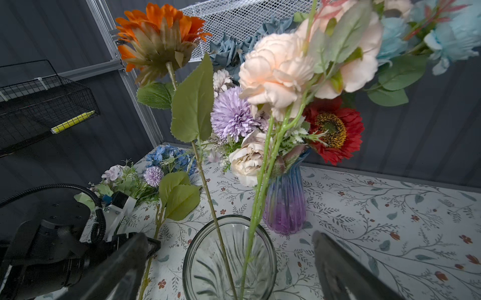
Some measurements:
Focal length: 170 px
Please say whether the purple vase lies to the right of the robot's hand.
Yes
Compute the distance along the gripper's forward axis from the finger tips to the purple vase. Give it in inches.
8.0 inches
